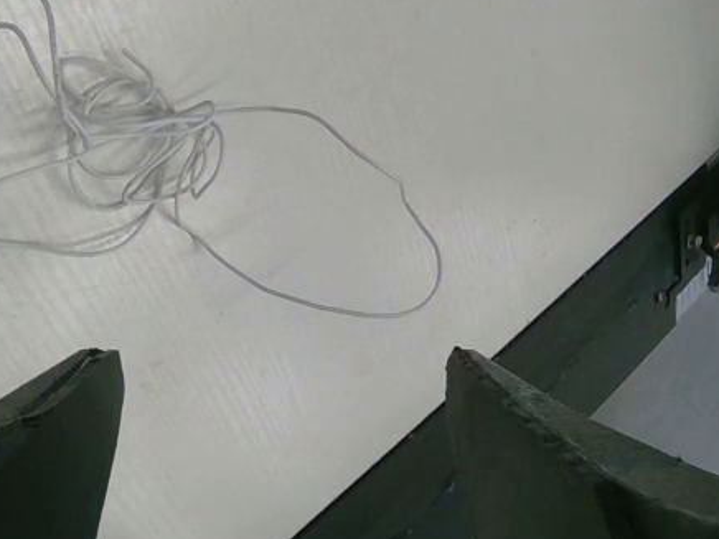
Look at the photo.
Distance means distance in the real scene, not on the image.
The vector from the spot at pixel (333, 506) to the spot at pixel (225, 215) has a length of 19.6 centimetres.
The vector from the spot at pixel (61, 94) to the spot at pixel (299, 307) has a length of 15.4 centimetres.
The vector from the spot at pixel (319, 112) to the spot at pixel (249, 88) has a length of 4.0 centimetres.
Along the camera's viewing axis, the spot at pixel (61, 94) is 25.2 centimetres out.
